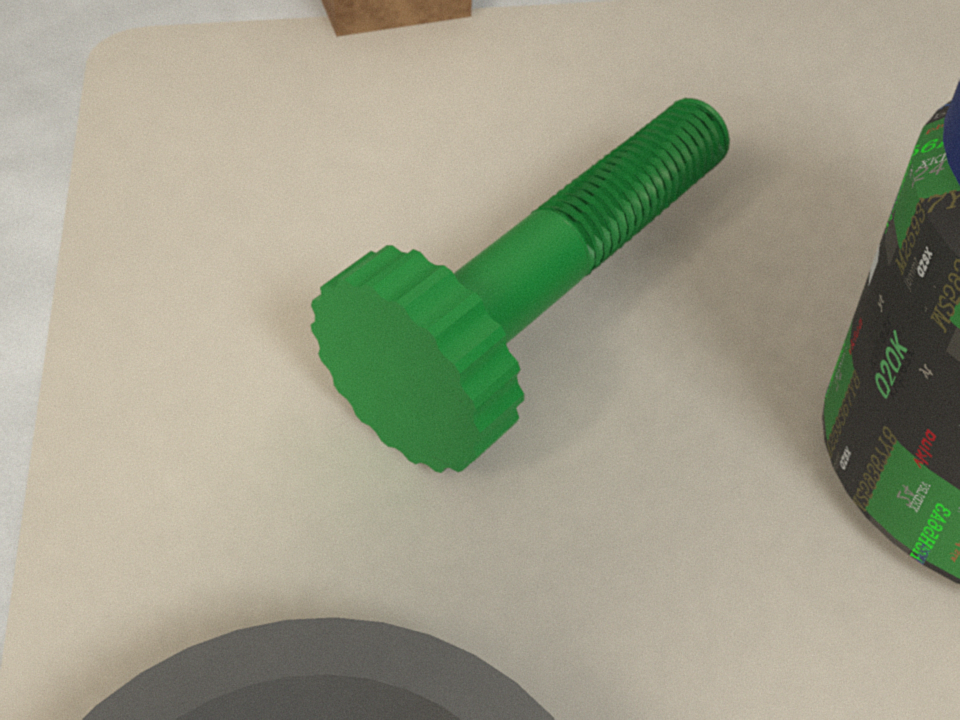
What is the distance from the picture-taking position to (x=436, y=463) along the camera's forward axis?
0.253m

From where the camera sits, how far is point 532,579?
241 mm

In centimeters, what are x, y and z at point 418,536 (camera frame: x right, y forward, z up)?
(-1.3, 24.8, -3.7)

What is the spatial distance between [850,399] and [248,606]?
0.129m

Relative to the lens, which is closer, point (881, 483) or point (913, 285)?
point (913, 285)

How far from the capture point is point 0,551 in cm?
24.4

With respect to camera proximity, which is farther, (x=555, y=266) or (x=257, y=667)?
(x=555, y=266)

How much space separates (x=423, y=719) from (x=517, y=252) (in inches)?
4.04

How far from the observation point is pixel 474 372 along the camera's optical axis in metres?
0.230

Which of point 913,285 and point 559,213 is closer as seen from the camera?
point 913,285

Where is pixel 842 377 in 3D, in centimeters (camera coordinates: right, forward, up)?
(7.6, 25.0, -0.4)

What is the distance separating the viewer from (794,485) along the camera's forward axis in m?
0.259

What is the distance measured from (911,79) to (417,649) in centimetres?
25.7

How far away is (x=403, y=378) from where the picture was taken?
242 millimetres

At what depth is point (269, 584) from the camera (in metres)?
0.239

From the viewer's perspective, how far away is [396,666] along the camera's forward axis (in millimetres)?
201
